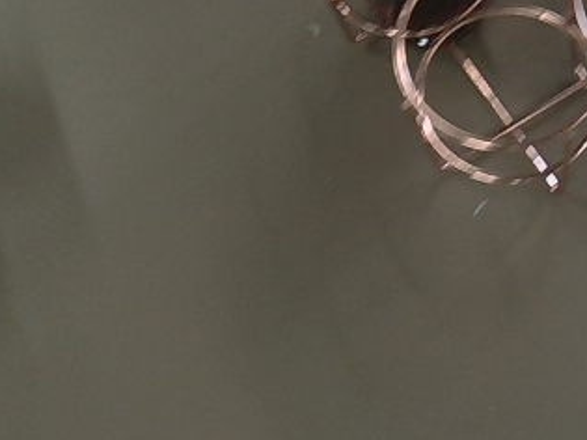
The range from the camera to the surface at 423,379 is 0.426 metres.
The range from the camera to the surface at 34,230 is 0.499 metres.
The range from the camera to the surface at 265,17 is 0.487 metres.
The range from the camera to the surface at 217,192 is 0.474 metres.
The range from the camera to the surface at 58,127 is 0.508 metres.
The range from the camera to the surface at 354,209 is 0.452 metres.
